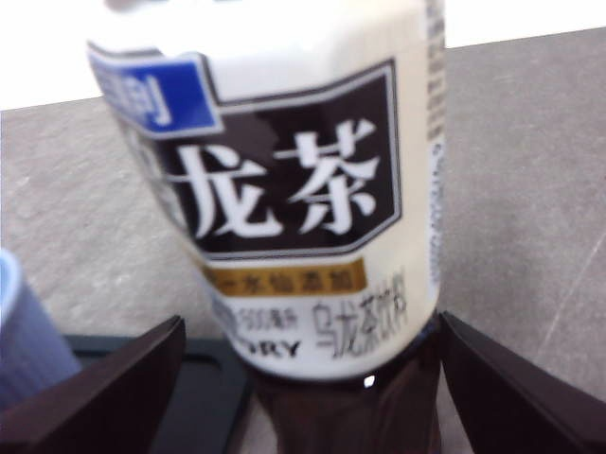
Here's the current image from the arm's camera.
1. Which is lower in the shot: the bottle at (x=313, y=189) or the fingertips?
the fingertips
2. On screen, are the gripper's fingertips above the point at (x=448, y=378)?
yes
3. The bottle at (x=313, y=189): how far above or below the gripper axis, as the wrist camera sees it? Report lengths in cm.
up: 5.4 cm
